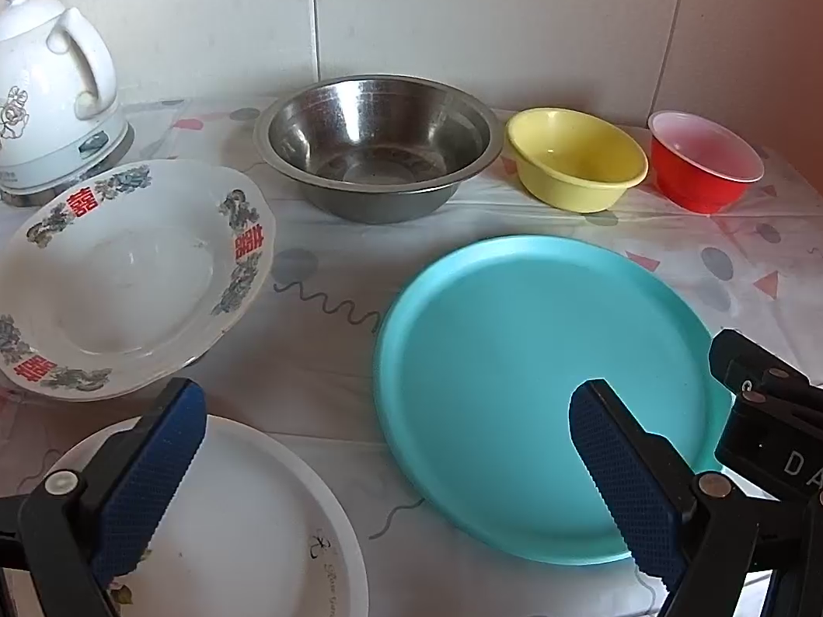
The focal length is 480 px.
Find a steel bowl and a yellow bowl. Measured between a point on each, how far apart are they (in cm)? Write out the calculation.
Steel bowl: at (374, 148), depth ≈ 40.2 cm
Yellow bowl: at (577, 162), depth ≈ 38.8 cm
Offset across the image ≈ 17.6 cm
Depth offset = 40.2 − 38.8 = 1.4 cm
Straight-line distance = √(offset across the image² + depth offset²) = √(17.6² + 1.4²) = 17.7 cm
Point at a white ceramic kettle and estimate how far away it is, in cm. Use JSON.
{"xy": [47, 116], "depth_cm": 30.9}
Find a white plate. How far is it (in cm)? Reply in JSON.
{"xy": [141, 263], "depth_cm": 29.2}
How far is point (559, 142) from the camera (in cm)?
38.7
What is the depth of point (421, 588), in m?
0.159
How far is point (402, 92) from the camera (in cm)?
39.1
